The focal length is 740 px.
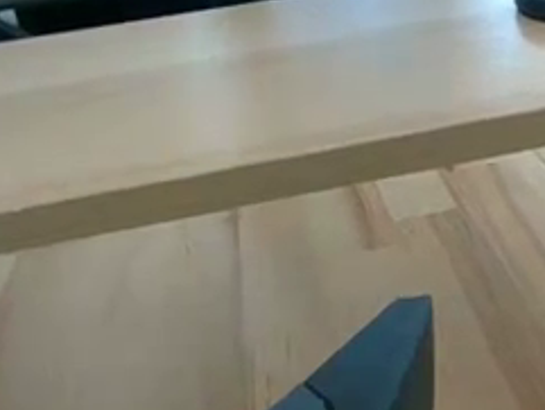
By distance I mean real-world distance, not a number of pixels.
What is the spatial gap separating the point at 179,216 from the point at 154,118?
0.052m

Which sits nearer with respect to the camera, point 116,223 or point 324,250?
point 116,223

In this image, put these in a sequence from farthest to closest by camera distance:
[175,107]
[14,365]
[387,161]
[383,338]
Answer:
[14,365]
[175,107]
[387,161]
[383,338]

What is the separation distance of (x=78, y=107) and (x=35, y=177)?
0.055 m

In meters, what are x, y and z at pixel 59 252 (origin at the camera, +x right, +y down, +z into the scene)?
(-0.130, 0.030, 0.508)

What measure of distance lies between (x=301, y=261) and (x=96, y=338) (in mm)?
114

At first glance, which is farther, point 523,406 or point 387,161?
point 523,406

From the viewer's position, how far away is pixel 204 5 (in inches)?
28.18

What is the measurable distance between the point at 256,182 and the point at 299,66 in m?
0.081

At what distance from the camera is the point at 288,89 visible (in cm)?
24.5

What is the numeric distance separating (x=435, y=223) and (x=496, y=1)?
6.53 inches

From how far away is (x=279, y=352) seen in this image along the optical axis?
0.365 m

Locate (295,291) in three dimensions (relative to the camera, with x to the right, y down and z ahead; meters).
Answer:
(0.014, 0.047, 0.409)

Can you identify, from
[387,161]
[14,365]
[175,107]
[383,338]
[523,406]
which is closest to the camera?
[383,338]

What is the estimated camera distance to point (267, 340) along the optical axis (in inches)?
14.80

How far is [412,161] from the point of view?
19.6 centimetres

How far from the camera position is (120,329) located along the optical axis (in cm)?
41.5

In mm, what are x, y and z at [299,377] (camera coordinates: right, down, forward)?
(14, 80, 346)

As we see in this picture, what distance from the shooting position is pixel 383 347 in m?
0.082

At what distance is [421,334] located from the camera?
8.5cm

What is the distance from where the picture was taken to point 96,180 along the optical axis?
0.207 m

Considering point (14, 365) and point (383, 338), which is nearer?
point (383, 338)

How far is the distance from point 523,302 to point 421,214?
0.111 meters
